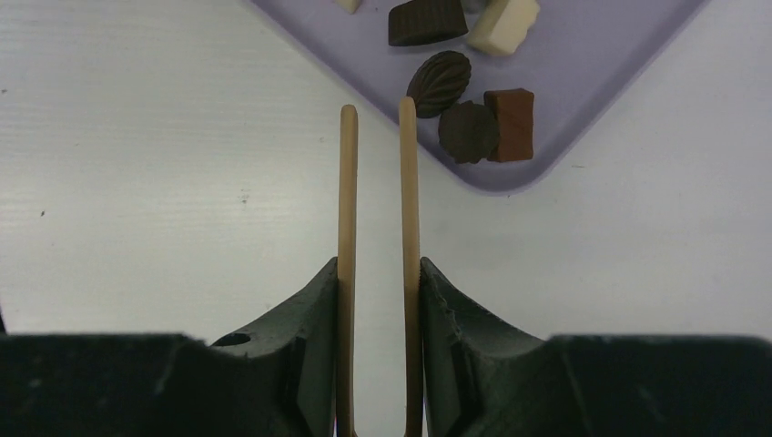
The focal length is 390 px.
How far should the hand move laterally to line up with the lavender tray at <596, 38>?
(A) 11 cm to the right (B) 11 cm to the left
(A) 11 cm to the right
Tell me the sideways distance I'd have to cover to line up with the cream-white chocolate at <507, 18>.
(A) 5 cm to the left (B) 5 cm to the right
(B) 5 cm to the right
The cream-white chocolate at <507, 18>: how far in front of the fingers, along the direction the hand points?
(A) 15 cm (B) 9 cm
(B) 9 cm
What is the projected distance from the fingertips to the lavender tray along the approach direction?
(A) 5 cm (B) 1 cm (C) 11 cm (D) 2 cm
(C) 11 cm
